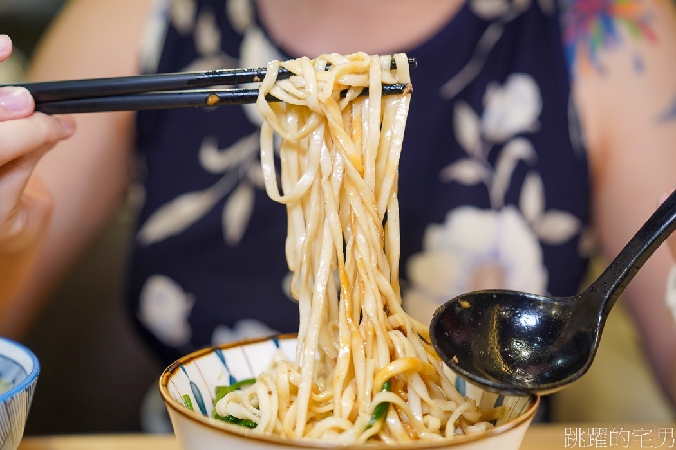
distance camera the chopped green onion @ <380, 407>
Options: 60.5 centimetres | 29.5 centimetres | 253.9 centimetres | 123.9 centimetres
29.5 centimetres
